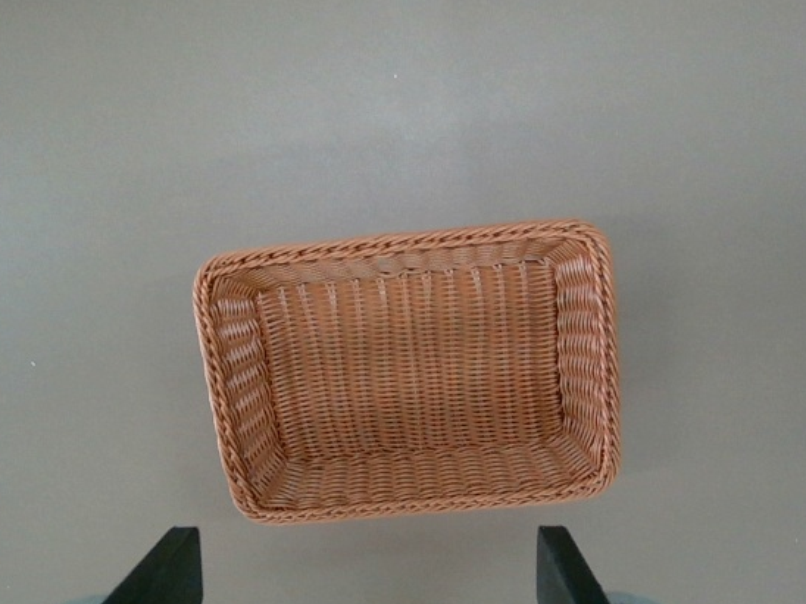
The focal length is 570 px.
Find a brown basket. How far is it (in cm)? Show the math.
Position in the image: (403, 241)
Endpoints: (209, 391), (617, 355)
Size in the image = sqrt((617 - 209)^2 + (391 - 355)^2) = 410 px
Actual size ≈ 34.0 cm
Distance = focal length * actual size / size in the image = 570 * 34.0 / 410 = 47.3 cm
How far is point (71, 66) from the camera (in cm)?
49.2
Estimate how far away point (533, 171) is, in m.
0.50
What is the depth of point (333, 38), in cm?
48.4
